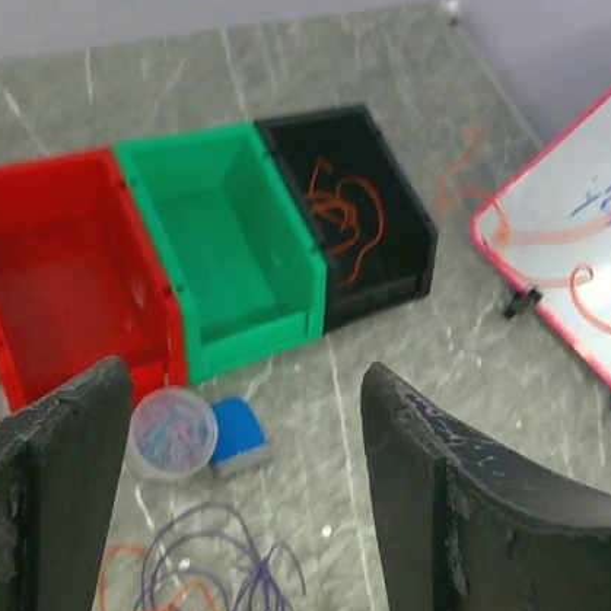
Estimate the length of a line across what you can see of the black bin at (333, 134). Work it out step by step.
Actual size: about 18.1 cm
Edge pixels: (323, 111), (389, 307)
Apparent size = sqrt((389 - 323)^2 + (307 - 111)^2) = 207 px
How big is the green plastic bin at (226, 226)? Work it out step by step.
Actual size: about 18.3 cm
Edge pixels: (193, 131), (268, 354)
Apparent size = sqrt((268 - 193)^2 + (354 - 131)^2) = 235 px
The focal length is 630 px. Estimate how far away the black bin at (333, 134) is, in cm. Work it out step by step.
Depth = focal length * actual size / apparent size = 630 * 18.1 / 207 = 55.1 cm
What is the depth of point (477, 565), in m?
0.067
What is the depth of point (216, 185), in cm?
57.1
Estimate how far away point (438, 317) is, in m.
0.605
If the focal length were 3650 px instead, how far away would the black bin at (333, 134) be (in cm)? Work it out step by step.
Depth = focal length * actual size / apparent size = 3650 * 18.1 / 207 = 319.2 cm
